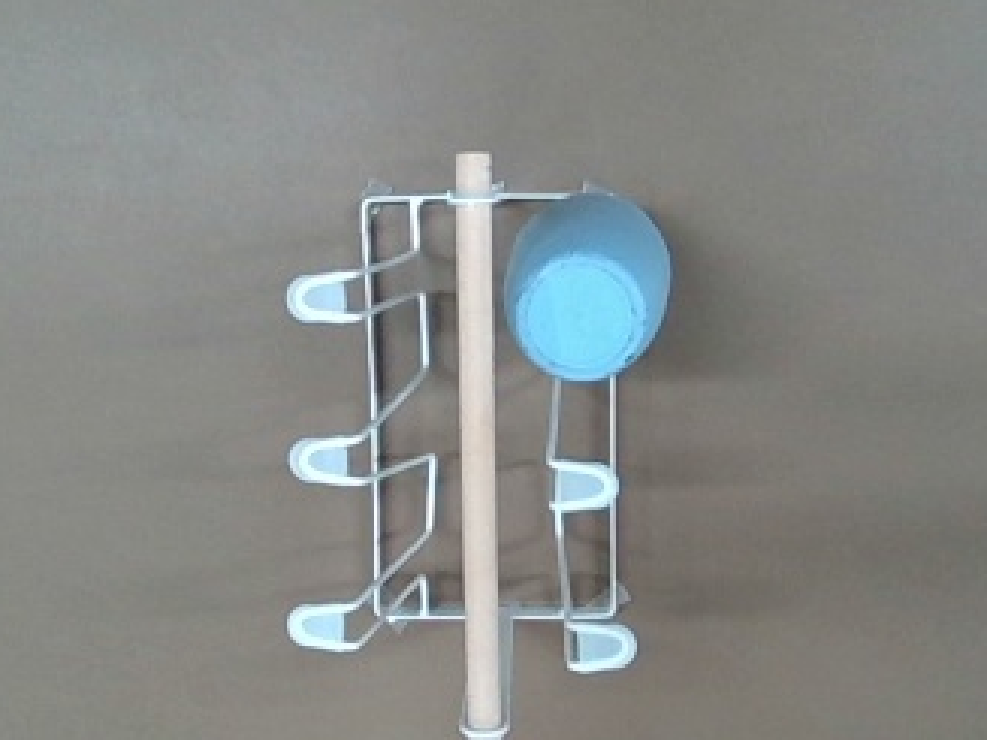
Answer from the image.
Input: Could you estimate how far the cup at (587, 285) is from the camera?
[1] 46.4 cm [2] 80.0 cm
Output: [1] 46.4 cm
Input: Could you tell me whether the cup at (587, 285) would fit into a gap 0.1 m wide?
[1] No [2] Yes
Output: [2] Yes
